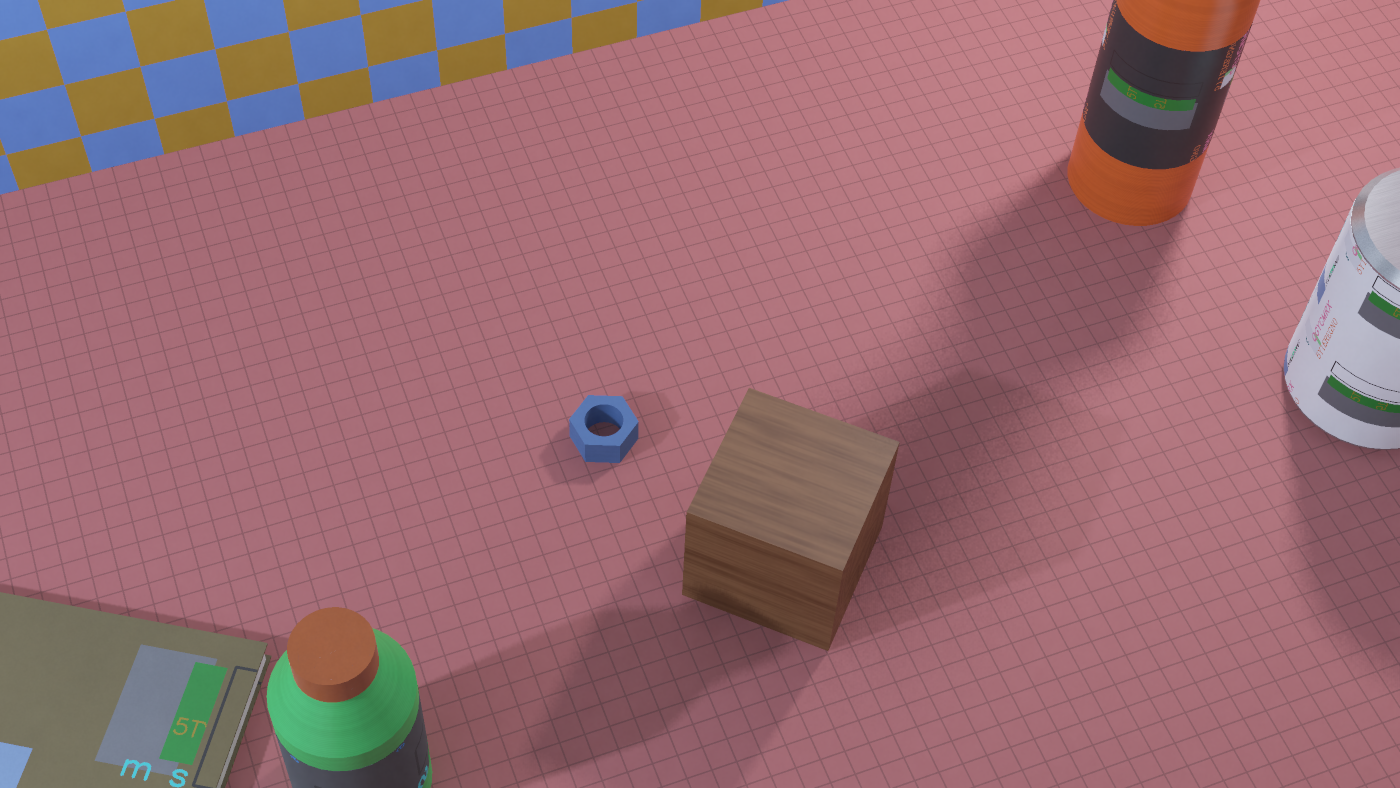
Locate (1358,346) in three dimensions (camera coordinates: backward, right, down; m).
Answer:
(-0.834, 0.272, -0.020)

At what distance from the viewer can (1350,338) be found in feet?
2.740

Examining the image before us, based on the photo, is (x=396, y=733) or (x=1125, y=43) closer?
(x=396, y=733)

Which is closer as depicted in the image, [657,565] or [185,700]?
[185,700]

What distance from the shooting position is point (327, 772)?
71.1cm

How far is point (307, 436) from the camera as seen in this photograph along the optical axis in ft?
2.843

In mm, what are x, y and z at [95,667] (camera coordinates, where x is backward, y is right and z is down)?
(-787, -236, 107)

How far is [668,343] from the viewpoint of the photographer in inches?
35.50

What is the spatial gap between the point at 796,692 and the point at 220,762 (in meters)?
0.225

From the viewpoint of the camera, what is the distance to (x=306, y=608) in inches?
32.22

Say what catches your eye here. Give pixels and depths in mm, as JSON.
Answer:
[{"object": "nut", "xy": [598, 414], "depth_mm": 870}]

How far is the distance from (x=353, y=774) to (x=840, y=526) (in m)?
0.204

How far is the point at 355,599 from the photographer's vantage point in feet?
2.695

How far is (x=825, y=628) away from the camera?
0.802m

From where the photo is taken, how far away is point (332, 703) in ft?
2.271

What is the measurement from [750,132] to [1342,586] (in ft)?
1.138

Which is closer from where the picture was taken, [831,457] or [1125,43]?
[831,457]

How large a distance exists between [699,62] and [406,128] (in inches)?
5.87
